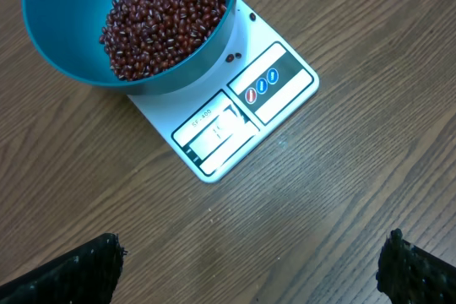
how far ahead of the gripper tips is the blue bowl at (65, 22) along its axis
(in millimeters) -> 188 millimeters in the pointing direction.
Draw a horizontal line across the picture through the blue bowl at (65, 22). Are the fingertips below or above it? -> In the picture, the fingertips are below the blue bowl at (65, 22).
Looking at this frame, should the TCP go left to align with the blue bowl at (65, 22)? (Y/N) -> Y.
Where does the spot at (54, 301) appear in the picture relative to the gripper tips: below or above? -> The spot at (54, 301) appears below the gripper tips in the picture.
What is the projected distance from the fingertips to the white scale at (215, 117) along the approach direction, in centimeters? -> 18.2 centimeters along the approach axis.
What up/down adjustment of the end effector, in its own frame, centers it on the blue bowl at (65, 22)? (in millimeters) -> The gripper should go 70 millimeters up.
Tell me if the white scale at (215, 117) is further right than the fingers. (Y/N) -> N.
